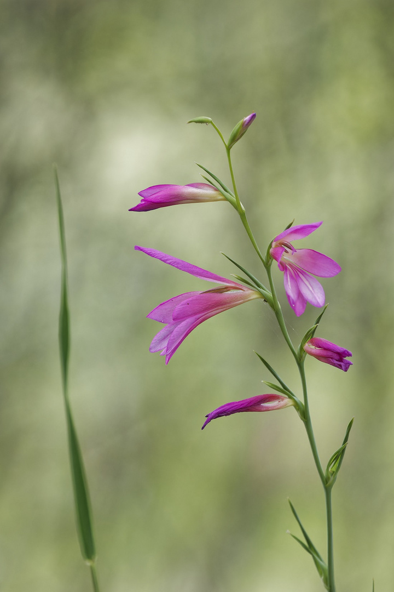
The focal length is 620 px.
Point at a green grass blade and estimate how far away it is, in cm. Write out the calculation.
Pixel: (72, 433)
Endpoints: (54, 170), (96, 587)
Apparent span = √((96 − 54)² + (587 − 170)²) = 419 px
Actual span ≈ 14.7 cm
Depth = focal length × actual span ÷ apparent span = 620 × 14.7 ÷ 419 = 21.8 cm
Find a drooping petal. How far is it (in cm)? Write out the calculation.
Pixel: (188, 267)
Endpoints: (135, 246), (243, 288)
Apparent span = √((243 − 135)² + (288 − 246)²) = 116 px
Actual span ≈ 4.0 cm
Depth = focal length × actual span ÷ apparent span = 620 × 4.0 ÷ 116 = 21.4 cm
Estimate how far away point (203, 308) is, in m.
0.223
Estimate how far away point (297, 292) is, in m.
0.216
